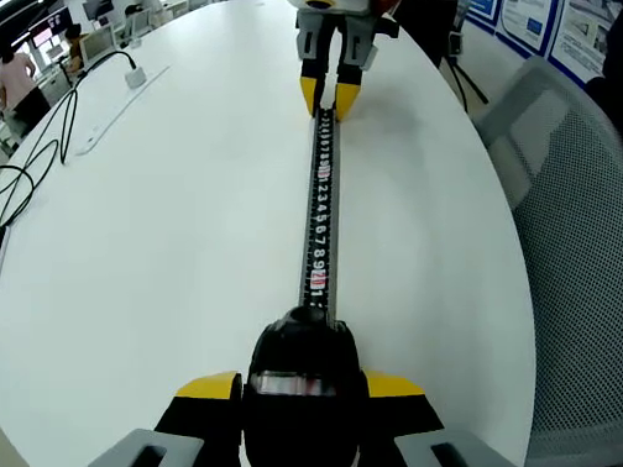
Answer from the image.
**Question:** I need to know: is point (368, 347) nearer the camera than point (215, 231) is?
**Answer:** Yes.

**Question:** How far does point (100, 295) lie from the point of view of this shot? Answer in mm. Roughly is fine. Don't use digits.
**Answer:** One hundred seventy-seven millimetres.

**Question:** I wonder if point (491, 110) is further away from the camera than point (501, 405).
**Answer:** Yes.

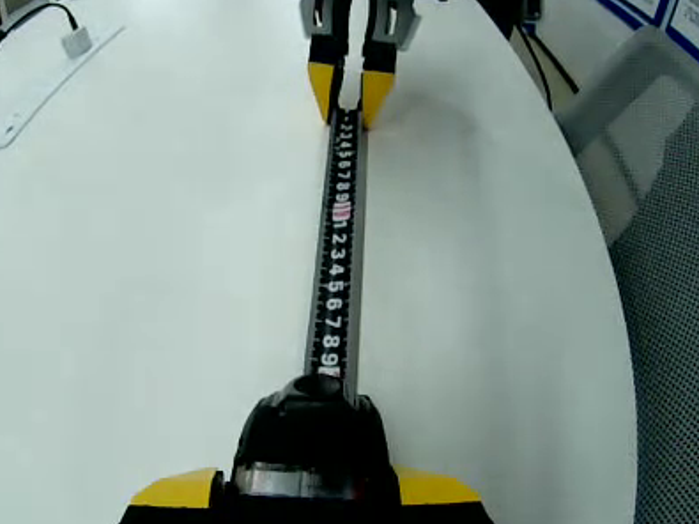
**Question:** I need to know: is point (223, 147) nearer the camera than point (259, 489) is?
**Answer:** No.

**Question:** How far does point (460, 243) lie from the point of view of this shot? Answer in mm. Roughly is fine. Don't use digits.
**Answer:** Two hundred twenty-seven millimetres.

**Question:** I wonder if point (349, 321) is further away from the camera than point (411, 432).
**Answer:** Yes.

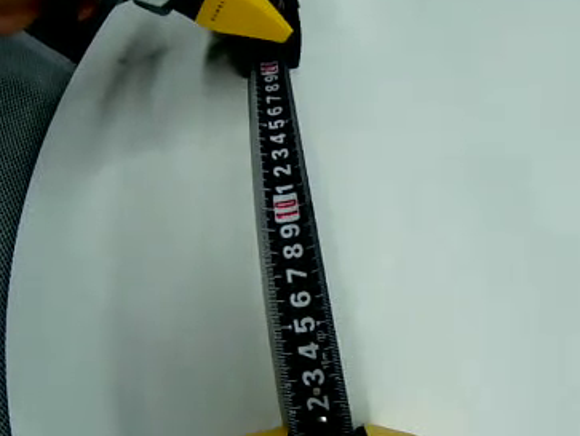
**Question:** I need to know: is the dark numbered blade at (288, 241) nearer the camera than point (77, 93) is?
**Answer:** Yes.

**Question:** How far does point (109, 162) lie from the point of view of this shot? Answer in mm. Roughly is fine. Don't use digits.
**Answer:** One hundred ninety-eight millimetres.

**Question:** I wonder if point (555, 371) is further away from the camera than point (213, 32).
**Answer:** No.

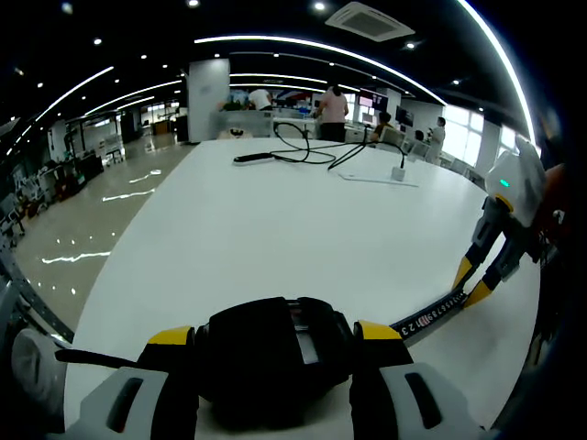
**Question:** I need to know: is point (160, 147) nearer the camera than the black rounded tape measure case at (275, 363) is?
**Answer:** No.

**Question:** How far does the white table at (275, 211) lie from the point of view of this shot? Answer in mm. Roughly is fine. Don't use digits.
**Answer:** Three hundred millimetres.

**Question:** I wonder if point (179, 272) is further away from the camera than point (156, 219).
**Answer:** No.

